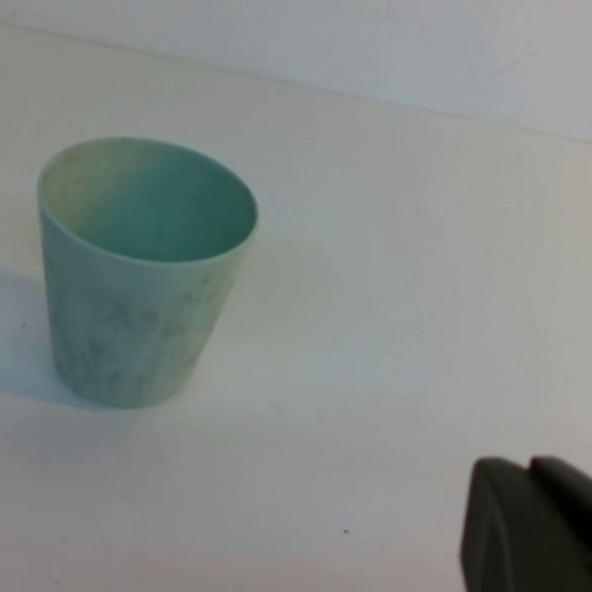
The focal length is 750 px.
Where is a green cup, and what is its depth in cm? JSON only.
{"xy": [149, 222], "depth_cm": 30.8}
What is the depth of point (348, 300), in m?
0.394
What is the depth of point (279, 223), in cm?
43.6
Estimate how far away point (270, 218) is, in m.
0.437
